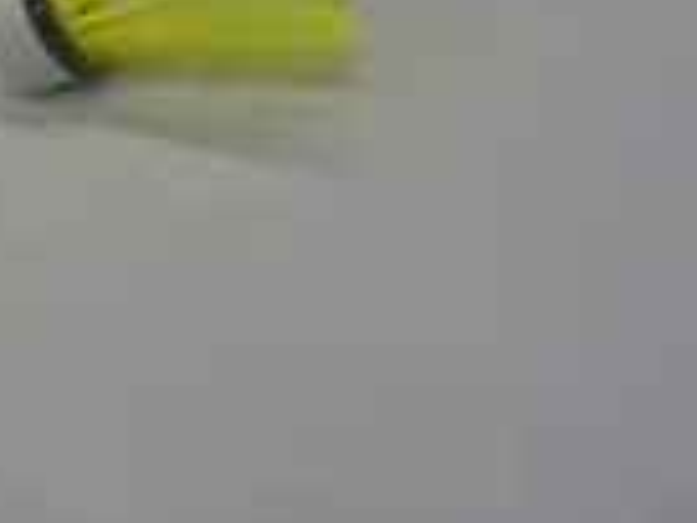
Q: Could you estimate how far the surface at <38, 299> is from the camera?
1. 21 centimetres 2. 12 centimetres
A: 1
Q: Please determine how far apart the surface at <38, 299> and the surface at <345, 202> are.
1. 6 centimetres 2. 13 centimetres
A: 1
Q: Give the 3D distance separating the surface at <222, 161> and the surface at <576, 38>.
1. 13 centimetres 2. 20 centimetres 3. 30 centimetres 4. 8 centimetres
A: 4
Q: Any idea how far the surface at <468, 99> is from the surface at <617, 120>?
1. 3 centimetres 2. 5 centimetres
A: 1
Q: Tell me the distance between the camera and the surface at <345, 202>.
1. 22 centimetres 2. 11 centimetres 3. 40 centimetres
A: 1
Q: Estimate depth: the surface at <468, 99>.
1. 35 centimetres 2. 24 centimetres 3. 16 centimetres
A: 2
Q: camera to the surface at <248, 407> distance pls
1. 7 centimetres 2. 11 centimetres 3. 4 centimetres 4. 18 centimetres
A: 4
